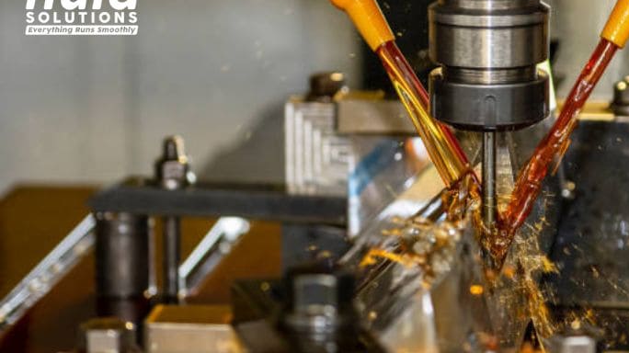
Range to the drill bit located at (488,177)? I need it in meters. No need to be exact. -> About 0.85 meters.
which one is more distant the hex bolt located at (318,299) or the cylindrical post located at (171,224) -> The cylindrical post.
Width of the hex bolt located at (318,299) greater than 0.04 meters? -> No.
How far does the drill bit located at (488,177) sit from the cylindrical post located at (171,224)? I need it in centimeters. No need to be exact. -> About 29 centimeters.
